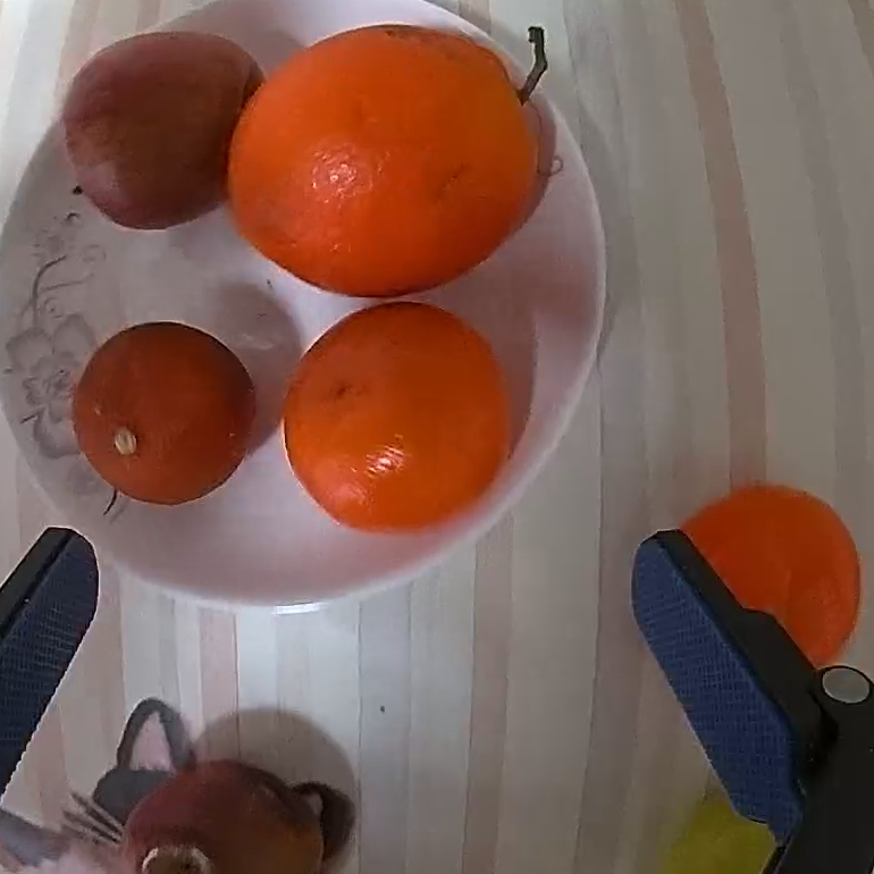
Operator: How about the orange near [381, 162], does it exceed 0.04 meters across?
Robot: yes
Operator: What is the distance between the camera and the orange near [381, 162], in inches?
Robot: About 6.3 inches from the camera.
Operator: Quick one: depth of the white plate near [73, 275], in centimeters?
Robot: About 24.9 centimeters from the camera.
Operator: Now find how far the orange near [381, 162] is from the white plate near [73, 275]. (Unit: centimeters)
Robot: Close to 14.5 centimeters.
